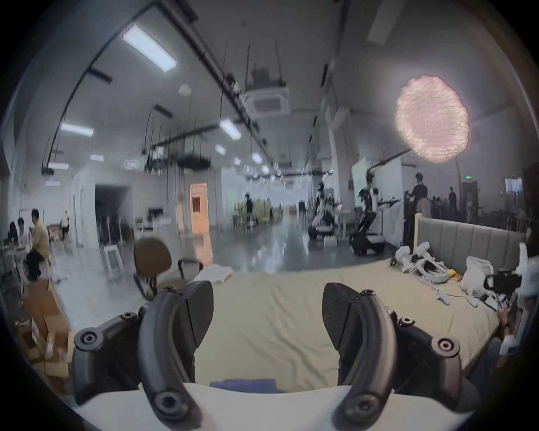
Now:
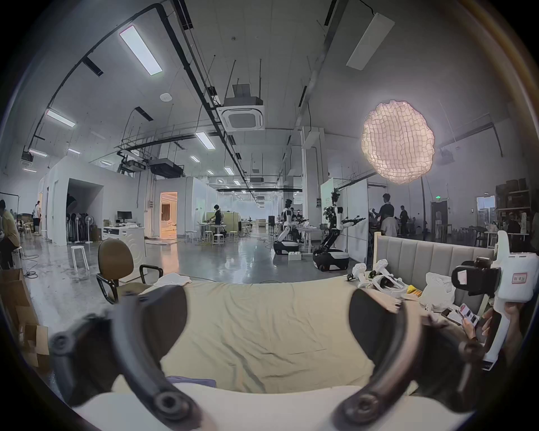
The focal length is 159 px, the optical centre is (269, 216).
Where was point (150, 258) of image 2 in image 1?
[186, 252]
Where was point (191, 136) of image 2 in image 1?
[215, 127]
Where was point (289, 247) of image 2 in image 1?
[324, 232]
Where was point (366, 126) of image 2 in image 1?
[399, 102]
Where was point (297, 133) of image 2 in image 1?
[323, 114]
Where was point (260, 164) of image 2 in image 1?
[287, 148]
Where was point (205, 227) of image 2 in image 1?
[237, 217]
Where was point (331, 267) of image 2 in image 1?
[368, 251]
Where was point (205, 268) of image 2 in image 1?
[238, 258]
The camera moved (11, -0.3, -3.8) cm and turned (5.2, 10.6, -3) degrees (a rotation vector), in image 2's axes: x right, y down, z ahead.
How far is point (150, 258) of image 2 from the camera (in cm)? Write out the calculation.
In image 1: (186, 252)
Lens distortion: too large to triangulate
Depth ≈ 339.8 cm
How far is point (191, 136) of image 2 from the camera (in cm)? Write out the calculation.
In image 1: (215, 127)
Lens distortion: too large to triangulate
Depth ≈ 432.2 cm
